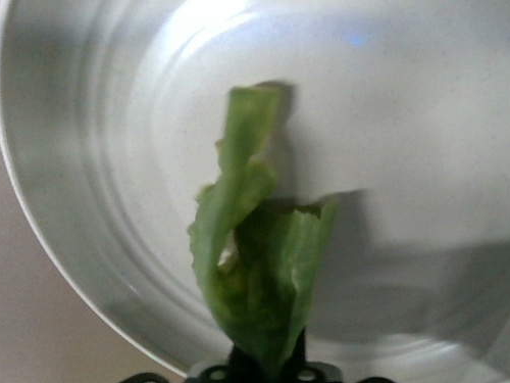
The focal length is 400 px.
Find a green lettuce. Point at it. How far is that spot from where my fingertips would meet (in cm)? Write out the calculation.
Where the fingertips would meet: at (271, 358), depth ≈ 16.4 cm
Green lettuce: at (255, 245), depth ≈ 13.4 cm
Forward = object depth - fingertip depth = 13.4 - 16.4 = -3.0 cm
Right of the fingertips ≈ -0.3 cm
Down from the fingertips ≈ -5.0 cm
Total distance = sqrt(forward^2 + right^2 + down^2) = sqrt((-3.0)^2 + (-0.3)^2 + (-5.0)^2) = 5.8 cm
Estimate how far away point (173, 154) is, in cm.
14.0
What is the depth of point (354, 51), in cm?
11.1
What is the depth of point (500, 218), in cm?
12.6
